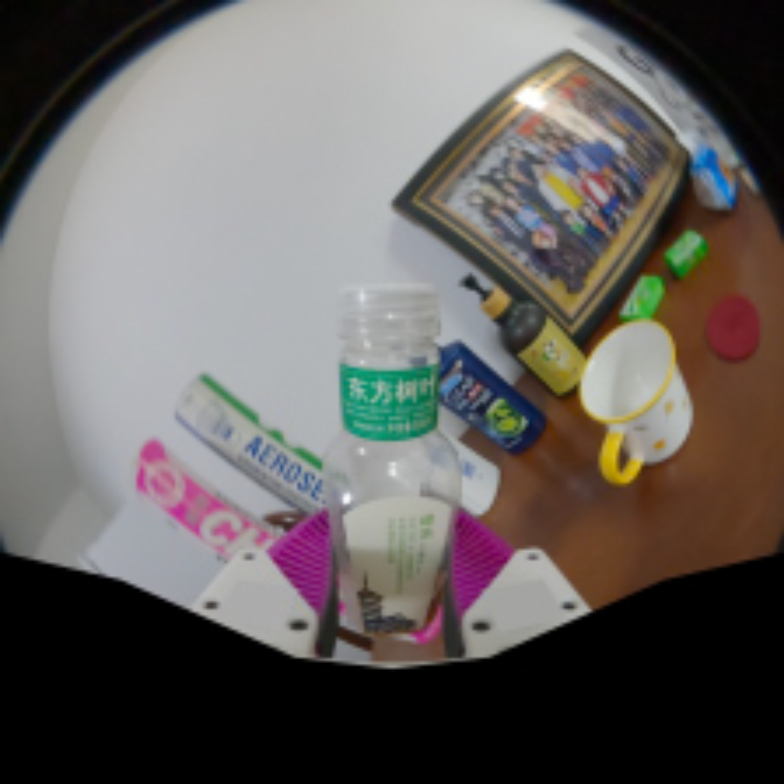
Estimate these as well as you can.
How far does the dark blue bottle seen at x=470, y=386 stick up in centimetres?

16.4

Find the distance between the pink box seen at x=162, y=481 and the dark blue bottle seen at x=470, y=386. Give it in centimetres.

34.1

